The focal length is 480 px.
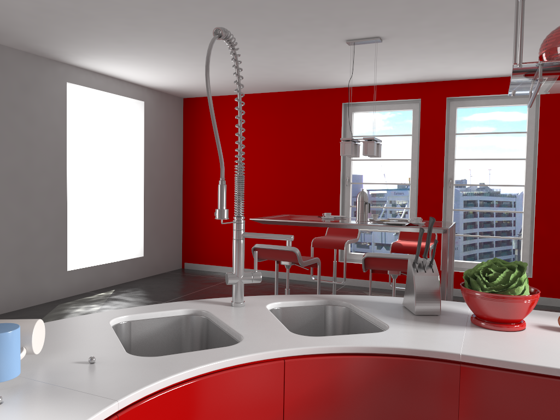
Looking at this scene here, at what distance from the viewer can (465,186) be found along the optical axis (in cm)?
591

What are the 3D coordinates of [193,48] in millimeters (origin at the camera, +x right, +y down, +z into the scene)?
(-828, -1549, 4664)

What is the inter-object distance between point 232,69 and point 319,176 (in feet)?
6.16

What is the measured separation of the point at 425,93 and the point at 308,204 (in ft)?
6.72

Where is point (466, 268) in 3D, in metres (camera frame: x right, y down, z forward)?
(2.29, 0.72, 5.95)

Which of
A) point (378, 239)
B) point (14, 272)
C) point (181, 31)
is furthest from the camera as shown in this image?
point (378, 239)

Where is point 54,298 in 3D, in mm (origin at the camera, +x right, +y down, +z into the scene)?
(-2466, 968, 5314)

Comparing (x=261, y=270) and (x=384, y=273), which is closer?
(x=384, y=273)

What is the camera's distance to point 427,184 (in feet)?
19.6

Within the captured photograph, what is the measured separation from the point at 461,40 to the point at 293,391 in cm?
390

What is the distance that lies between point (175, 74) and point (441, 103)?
321 cm

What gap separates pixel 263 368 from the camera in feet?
4.04

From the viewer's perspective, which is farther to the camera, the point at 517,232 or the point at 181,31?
the point at 517,232

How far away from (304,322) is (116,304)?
154 inches

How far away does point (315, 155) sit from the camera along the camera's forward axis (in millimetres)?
6547

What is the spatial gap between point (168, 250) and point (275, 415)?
613cm

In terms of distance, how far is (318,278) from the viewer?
387cm

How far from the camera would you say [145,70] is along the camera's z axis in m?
5.61

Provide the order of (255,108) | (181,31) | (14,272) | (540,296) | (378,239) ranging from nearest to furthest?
(181,31) < (14,272) < (540,296) < (378,239) < (255,108)

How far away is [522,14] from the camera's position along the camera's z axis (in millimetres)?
1246

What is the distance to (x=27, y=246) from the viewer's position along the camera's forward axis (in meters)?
4.97

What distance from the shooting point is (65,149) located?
17.6 ft

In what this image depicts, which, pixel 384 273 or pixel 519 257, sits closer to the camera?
pixel 384 273
